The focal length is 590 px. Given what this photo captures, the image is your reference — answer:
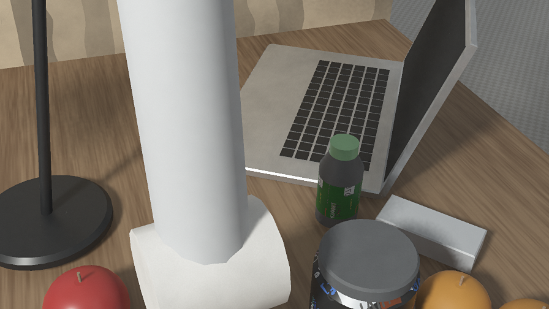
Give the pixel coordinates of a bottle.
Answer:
(339, 181)

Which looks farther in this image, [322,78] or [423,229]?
[322,78]

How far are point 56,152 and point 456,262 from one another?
0.50 meters

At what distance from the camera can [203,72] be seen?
1.056 feet

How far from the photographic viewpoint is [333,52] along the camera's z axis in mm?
958

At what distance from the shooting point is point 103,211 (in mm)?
631

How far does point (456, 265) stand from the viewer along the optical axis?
1.963 ft

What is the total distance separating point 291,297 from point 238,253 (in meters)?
0.20

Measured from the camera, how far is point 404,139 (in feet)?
2.17

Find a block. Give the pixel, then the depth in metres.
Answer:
[435, 233], 0.605 metres

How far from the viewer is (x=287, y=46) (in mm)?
970

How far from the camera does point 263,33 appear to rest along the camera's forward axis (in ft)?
3.38

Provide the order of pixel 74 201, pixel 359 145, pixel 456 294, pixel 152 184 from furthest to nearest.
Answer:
pixel 359 145, pixel 74 201, pixel 456 294, pixel 152 184

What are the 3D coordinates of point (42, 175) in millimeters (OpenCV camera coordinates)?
(-236, 21, 599)

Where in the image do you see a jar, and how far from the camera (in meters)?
(364, 268), 0.464 meters

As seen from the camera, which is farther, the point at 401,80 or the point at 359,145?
the point at 401,80

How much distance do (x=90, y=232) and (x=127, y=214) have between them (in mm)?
56

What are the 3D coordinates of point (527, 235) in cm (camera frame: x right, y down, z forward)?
(27.8, 8.9, 64.5)

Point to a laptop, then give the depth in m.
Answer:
(353, 102), 0.835 m

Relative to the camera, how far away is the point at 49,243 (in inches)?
23.28

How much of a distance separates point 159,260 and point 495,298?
14.06 inches
